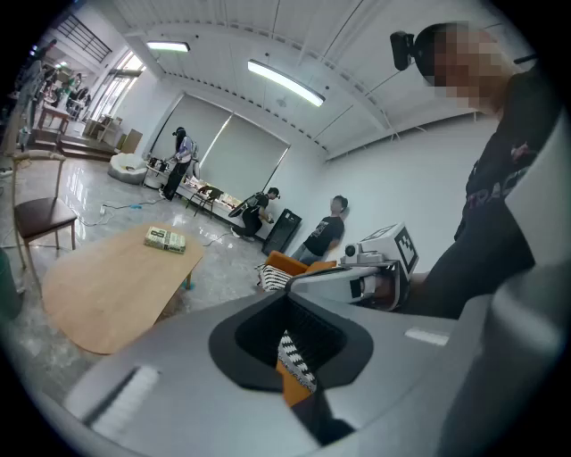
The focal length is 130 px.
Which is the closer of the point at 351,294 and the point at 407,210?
the point at 351,294

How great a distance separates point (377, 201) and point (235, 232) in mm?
2708

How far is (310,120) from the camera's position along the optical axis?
7.931ft

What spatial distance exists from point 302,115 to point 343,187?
6.021 feet

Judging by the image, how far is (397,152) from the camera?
1.338 m

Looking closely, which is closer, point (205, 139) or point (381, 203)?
point (381, 203)

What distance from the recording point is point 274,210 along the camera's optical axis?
3.387 metres

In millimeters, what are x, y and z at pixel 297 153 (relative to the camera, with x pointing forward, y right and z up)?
(3224, 305, 1884)

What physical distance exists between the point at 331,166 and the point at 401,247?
10.957 feet

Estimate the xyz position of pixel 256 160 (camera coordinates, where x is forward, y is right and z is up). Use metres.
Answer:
(3.186, -0.743, 1.672)

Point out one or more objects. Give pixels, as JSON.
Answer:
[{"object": "table", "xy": [107, 280]}]

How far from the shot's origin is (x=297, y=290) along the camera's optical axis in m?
0.129

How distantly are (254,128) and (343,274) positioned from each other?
397.2cm

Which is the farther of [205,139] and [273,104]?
[205,139]

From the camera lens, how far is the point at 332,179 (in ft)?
8.698

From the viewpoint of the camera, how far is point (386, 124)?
1390 mm

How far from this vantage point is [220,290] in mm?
1235

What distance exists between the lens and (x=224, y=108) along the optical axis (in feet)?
8.849
